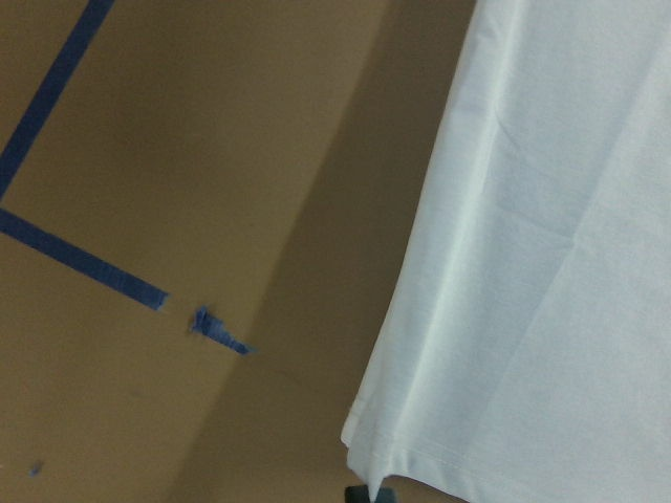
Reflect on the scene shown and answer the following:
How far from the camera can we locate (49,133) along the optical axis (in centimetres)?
22.6

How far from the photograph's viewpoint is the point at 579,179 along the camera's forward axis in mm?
240

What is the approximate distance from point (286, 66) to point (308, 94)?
0.67 inches

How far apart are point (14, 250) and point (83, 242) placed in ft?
0.103

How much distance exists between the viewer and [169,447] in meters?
0.230

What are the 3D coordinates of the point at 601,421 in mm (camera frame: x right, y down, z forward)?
(131, 83, 241)

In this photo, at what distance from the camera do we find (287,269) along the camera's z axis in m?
0.234

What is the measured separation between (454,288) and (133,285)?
0.152 meters

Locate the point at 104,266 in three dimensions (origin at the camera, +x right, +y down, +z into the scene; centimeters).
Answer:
(-10.8, 0.6, 22.8)

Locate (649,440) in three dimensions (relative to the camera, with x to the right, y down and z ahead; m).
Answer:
(0.157, 0.093, 0.243)

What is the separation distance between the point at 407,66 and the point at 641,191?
5.21 inches

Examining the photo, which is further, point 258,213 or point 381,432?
point 258,213

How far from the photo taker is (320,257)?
0.770 ft

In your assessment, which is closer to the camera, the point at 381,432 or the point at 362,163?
the point at 381,432

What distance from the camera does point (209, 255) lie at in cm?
23.2

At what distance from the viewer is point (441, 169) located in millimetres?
230

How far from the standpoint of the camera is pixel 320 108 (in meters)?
0.234

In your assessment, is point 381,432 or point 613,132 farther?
point 613,132

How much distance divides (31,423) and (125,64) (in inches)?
6.82

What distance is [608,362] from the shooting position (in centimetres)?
24.2

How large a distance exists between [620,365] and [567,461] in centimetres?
5.4
